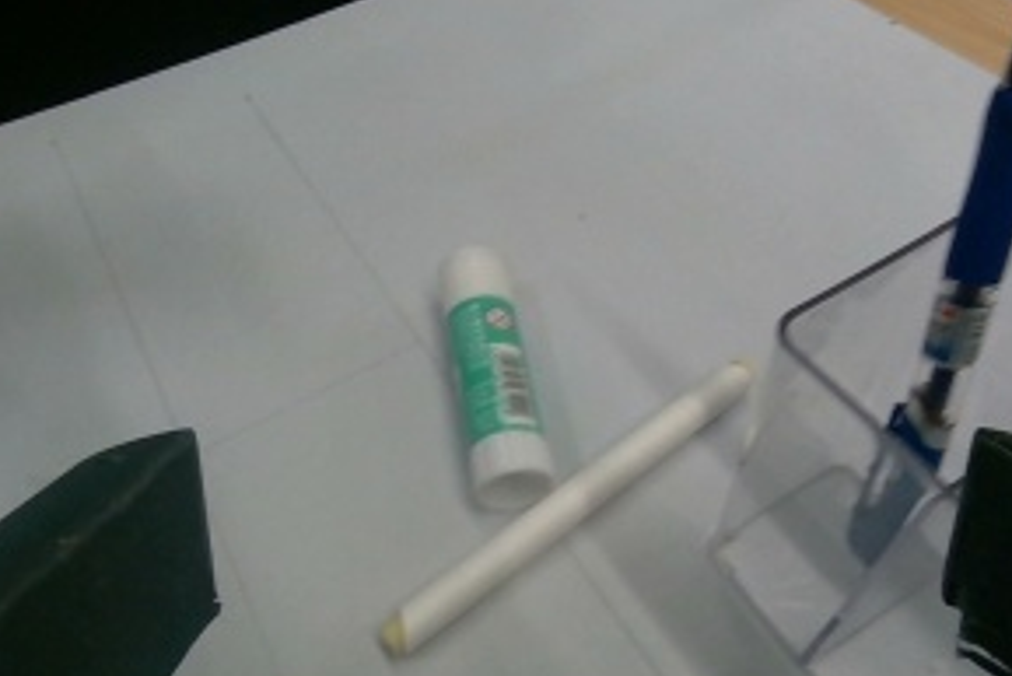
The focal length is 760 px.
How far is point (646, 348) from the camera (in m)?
0.28
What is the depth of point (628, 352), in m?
0.28
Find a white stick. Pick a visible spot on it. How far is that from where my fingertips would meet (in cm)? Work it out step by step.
Where the fingertips would meet: at (566, 456), depth ≈ 11.2 cm
White stick: at (442, 600), depth ≈ 22.2 cm
Forward = object depth - fingertip depth = 22.2 - 11.2 = 11.0 cm
Right of the fingertips ≈ -2.7 cm
Down from the fingertips ≈ 4.8 cm
Distance = √(forward² + right² + down²) = √(11.0² + (-2.7)² + 4.8²) = 12.3 cm
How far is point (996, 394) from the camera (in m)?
0.17
